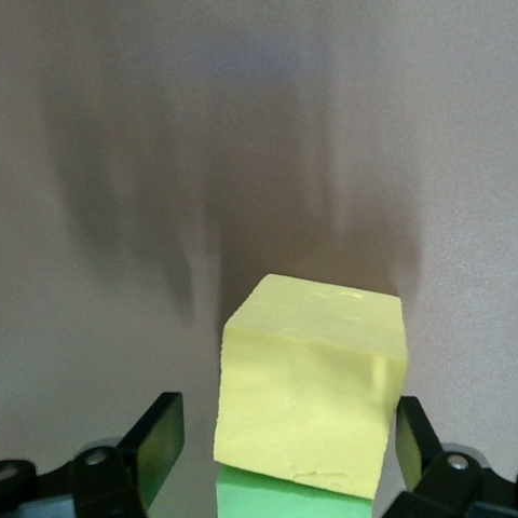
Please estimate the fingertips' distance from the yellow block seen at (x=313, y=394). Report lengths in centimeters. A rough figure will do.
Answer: 3 centimeters
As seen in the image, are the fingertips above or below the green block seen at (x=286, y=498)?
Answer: above
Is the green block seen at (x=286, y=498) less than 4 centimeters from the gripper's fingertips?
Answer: yes
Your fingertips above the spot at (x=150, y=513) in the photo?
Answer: yes
